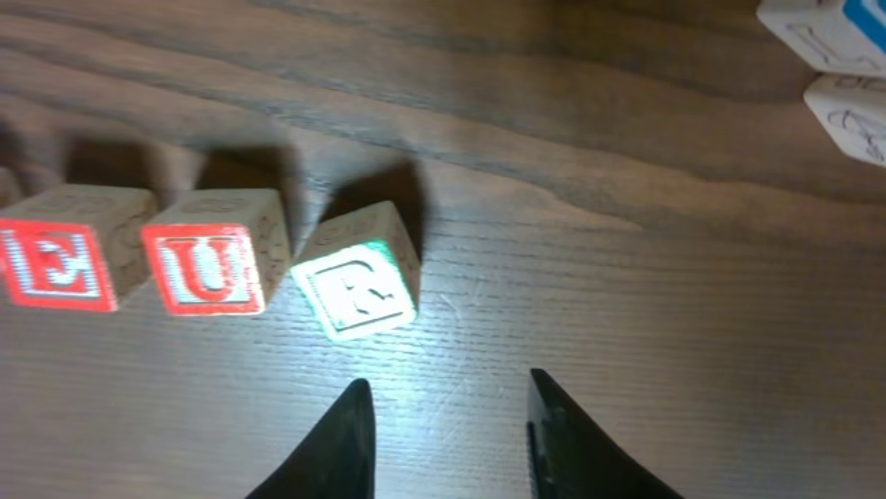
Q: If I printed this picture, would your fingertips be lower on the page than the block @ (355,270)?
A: yes
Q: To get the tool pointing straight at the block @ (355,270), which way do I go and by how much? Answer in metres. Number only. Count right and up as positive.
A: -0.024, +0.011
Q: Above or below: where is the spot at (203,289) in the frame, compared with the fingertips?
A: above
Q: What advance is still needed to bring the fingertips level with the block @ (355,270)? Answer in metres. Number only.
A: 0.043
